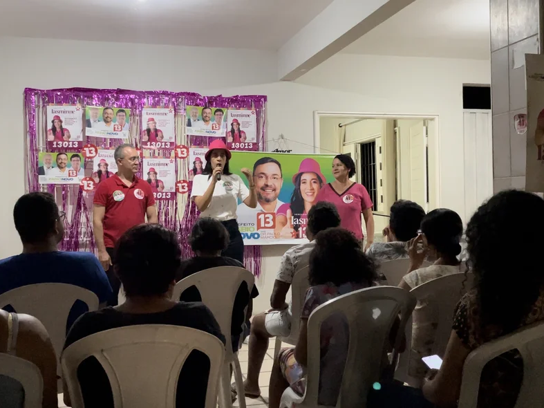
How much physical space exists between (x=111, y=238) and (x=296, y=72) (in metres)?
2.45

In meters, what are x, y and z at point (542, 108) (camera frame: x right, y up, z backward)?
(1.03, 0.36, -2.03)

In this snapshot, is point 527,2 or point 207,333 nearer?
point 207,333

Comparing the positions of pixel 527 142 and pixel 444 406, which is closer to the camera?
pixel 444 406

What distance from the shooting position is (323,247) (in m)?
1.96

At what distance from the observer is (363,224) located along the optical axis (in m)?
8.47

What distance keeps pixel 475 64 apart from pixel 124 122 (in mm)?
3927

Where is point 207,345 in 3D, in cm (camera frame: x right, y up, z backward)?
(-16, -35, -130)

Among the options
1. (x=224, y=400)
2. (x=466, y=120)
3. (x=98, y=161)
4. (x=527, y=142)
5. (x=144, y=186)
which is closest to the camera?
(x=527, y=142)

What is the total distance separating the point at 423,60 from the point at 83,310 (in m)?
5.00

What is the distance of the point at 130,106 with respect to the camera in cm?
509

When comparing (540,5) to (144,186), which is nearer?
(540,5)

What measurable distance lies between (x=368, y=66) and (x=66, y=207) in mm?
3421

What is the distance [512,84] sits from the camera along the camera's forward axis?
7.43 feet

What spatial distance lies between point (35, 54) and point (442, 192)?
444cm

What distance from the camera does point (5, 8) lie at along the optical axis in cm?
415

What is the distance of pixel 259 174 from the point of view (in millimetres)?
5284

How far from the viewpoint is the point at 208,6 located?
13.9 ft

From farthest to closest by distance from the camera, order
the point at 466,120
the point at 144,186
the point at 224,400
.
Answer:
the point at 466,120 > the point at 144,186 > the point at 224,400

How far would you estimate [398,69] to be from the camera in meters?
5.82

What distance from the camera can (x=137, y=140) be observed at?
510cm

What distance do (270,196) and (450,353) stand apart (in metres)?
4.06

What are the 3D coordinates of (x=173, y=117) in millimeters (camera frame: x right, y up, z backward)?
(-972, 852, -5189)
